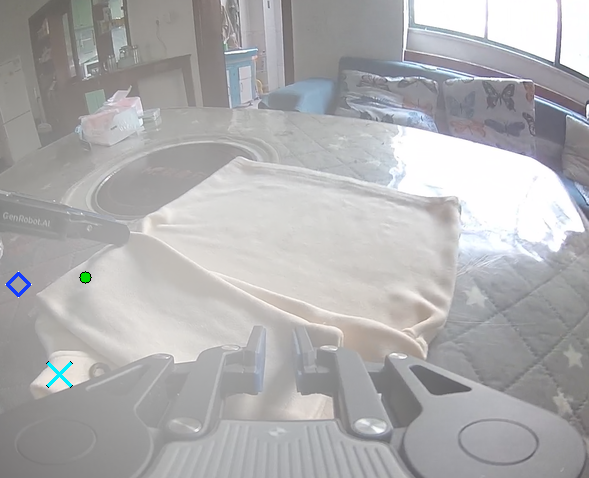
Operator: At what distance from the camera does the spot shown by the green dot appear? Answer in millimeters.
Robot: 204
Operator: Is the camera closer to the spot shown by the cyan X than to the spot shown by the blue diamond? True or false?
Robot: True
